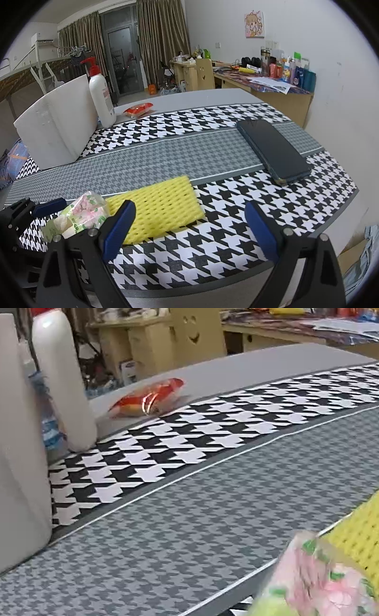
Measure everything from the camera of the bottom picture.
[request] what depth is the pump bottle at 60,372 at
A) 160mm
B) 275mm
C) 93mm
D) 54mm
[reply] B) 275mm
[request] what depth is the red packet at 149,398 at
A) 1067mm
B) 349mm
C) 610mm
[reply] B) 349mm
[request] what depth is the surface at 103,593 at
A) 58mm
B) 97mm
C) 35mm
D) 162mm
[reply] D) 162mm
